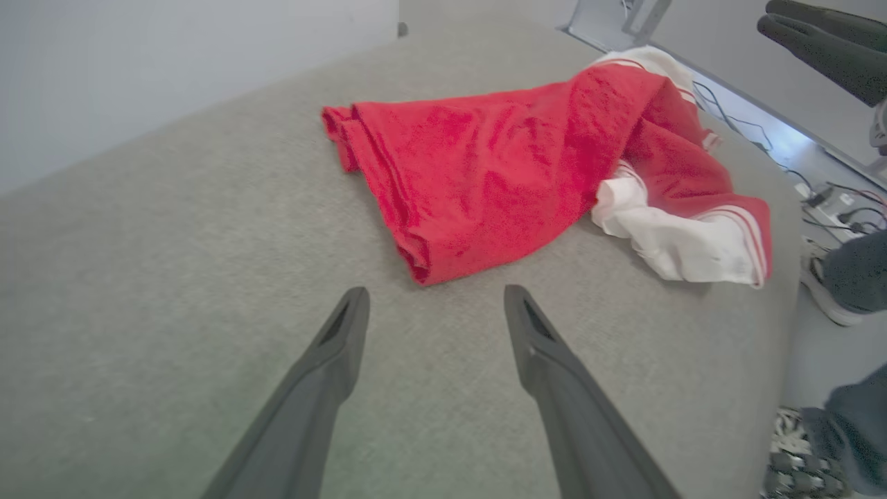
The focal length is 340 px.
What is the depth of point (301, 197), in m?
0.217
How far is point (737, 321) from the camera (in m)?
0.254
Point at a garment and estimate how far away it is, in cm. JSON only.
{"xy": [485, 167], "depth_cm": 20.5}
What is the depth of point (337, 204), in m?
0.218
